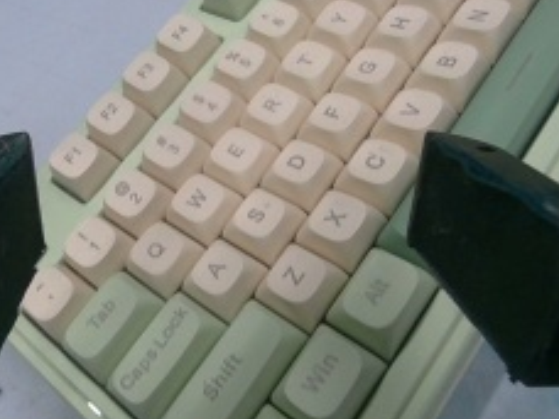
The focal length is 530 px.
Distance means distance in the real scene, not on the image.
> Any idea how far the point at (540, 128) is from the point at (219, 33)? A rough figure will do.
~0.11 metres
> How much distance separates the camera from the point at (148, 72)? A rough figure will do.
~0.17 metres
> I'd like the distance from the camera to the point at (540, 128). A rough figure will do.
~0.15 metres
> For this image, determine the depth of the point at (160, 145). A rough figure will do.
~0.16 metres
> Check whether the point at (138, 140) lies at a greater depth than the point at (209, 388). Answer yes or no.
Yes
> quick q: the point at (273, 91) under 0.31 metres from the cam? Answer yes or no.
Yes
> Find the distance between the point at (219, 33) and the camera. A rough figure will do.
~0.19 metres
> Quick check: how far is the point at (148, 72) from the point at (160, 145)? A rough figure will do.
~0.03 metres
